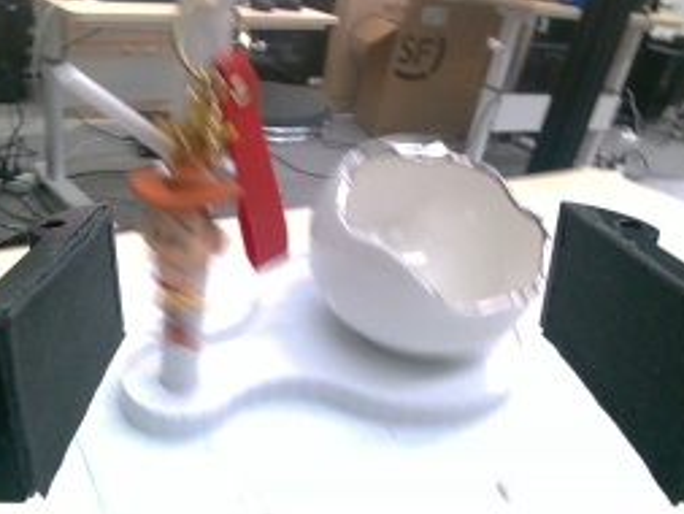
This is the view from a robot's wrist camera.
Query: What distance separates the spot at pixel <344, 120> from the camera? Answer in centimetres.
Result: 302.3
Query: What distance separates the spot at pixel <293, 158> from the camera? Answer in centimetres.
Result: 242.4
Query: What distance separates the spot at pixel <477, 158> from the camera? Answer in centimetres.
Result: 253.2
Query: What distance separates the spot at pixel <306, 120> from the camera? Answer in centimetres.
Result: 119.4
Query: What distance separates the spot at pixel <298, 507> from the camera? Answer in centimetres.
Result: 26.1
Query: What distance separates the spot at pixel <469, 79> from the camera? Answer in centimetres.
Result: 281.7
